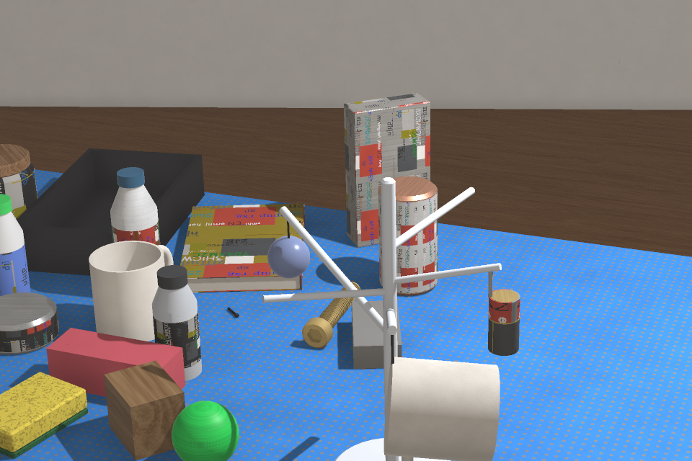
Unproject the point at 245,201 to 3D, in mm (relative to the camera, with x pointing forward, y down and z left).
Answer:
(1937, -38, 131)

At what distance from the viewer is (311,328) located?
1561mm

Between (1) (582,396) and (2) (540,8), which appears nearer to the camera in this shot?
(1) (582,396)

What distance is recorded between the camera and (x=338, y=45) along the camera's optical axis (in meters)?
4.448

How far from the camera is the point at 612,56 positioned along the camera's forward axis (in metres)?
4.390

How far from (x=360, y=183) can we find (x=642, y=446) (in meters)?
0.527

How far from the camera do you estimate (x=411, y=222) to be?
1.636 m

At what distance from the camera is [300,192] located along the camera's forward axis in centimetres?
393.3

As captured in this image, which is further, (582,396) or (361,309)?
(361,309)

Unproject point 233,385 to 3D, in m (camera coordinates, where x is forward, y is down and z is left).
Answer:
(1.504, 0.157, 0.114)

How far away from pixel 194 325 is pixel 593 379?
406 millimetres

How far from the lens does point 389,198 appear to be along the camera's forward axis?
121.8 centimetres

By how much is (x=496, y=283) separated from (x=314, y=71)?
285.3 centimetres

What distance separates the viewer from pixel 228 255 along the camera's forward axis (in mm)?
1743

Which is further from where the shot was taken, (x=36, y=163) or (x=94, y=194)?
(x=36, y=163)

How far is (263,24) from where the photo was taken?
4.442 m

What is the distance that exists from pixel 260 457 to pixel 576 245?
0.573 metres
